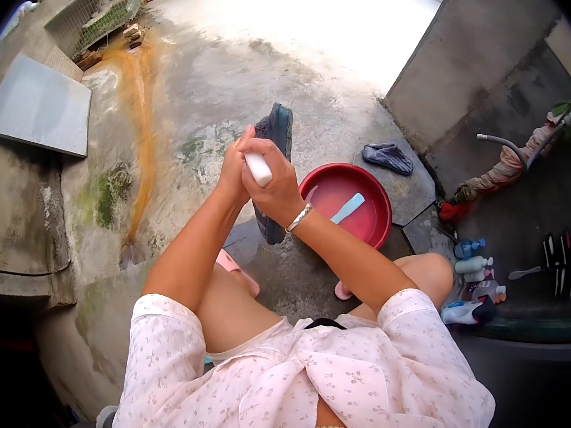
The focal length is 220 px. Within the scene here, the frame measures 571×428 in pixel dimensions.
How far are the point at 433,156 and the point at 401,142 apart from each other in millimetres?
192

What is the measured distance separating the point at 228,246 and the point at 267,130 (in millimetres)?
576

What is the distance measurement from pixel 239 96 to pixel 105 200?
36.64 inches

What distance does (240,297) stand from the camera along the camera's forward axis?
1.371ft

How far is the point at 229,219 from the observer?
34.0 centimetres

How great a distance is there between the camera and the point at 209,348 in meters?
0.355

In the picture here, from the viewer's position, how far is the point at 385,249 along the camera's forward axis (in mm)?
836

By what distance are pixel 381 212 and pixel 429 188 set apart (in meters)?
0.391

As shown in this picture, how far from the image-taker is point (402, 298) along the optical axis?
0.870ft

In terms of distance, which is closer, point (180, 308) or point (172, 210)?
point (180, 308)

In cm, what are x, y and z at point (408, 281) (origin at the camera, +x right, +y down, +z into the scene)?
(18.9, 10.5, 29.2)

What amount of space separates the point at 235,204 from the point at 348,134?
900 mm

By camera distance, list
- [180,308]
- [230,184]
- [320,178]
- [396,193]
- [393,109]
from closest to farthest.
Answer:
[180,308] < [230,184] < [320,178] < [396,193] < [393,109]

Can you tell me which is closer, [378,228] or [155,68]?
[378,228]

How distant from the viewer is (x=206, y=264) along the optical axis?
311mm

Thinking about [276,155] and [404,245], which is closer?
[276,155]

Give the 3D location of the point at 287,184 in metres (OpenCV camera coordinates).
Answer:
(0.003, -0.038, 0.284)

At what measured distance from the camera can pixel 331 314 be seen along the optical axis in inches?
30.48

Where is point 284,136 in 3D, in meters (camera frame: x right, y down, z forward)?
(-0.002, -0.134, 0.367)

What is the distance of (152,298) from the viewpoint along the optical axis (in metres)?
0.239

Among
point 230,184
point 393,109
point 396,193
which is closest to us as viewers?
point 230,184

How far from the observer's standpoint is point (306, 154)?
3.310 feet

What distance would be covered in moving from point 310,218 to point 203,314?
253 millimetres
